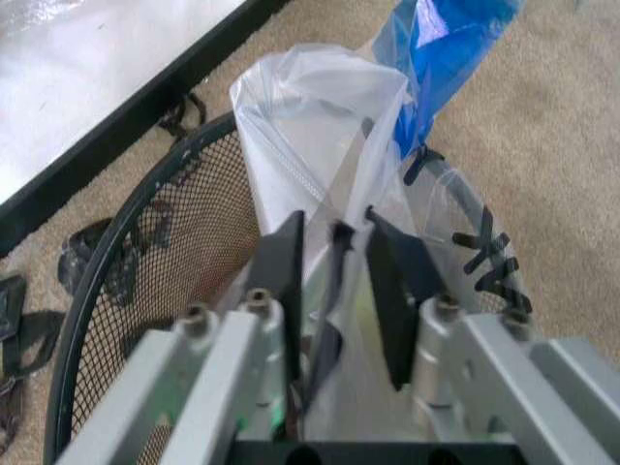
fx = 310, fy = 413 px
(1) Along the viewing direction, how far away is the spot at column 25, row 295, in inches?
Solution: 15.3 in
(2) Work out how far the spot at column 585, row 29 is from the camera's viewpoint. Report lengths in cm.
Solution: 60.6 cm
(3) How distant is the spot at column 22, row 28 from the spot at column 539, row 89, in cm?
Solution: 72.7 cm
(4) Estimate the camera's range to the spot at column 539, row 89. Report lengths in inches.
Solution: 21.9 in
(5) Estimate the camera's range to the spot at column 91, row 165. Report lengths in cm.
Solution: 42.3 cm
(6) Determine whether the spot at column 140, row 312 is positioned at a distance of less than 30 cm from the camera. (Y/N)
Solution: N
